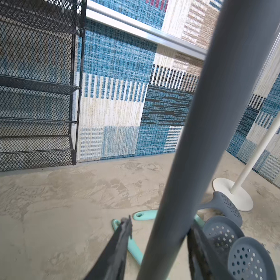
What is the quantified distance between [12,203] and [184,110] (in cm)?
57.5

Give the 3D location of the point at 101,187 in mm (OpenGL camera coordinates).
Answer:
(-99, -118, -438)

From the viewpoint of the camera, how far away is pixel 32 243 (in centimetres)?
30.5

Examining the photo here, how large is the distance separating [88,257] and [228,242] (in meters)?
0.288

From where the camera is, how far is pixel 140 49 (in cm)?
44.9

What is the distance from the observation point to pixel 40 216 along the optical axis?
348mm

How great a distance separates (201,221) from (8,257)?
1.248 ft

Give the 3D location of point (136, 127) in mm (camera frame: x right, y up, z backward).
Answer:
(-9, 42, -573)

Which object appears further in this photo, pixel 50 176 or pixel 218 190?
pixel 218 190

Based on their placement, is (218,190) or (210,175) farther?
(218,190)

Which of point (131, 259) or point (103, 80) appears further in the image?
point (103, 80)

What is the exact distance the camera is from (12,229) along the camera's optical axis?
31.9 cm

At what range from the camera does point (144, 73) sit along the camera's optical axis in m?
0.491

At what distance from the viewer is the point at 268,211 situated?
0.482 metres

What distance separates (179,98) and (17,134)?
49.9 cm

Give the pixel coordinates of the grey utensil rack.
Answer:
[209,121]

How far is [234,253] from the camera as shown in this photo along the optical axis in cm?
28.6

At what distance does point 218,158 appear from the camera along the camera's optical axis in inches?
2.37
